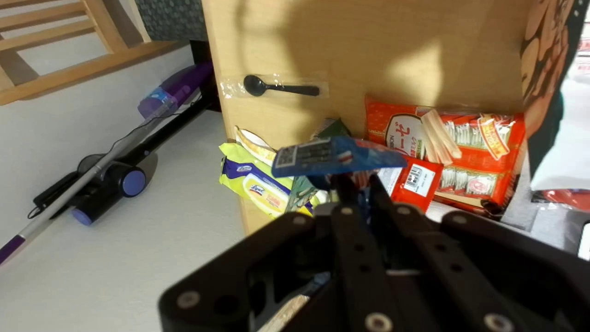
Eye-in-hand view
### Find the yellow-green wipes pack. Give the pixel, then the depth in cm.
<265, 189>, 64.0cm

### Estimate the real-world distance between the wrapped black spoon near <286, 88> and pixel <502, 81>.
29.6cm

### Compute the norm of the vector from pixel <405, 99> to pixel <61, 58>.
95.6cm

### Locate any bag and estimate the distance from the camera (cm).
<548, 134>, 21.5cm

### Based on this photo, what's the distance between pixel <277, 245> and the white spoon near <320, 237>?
no white spoon in this image

### Where along the depth axis is pixel <408, 169>, counting from the camera?
47.5cm

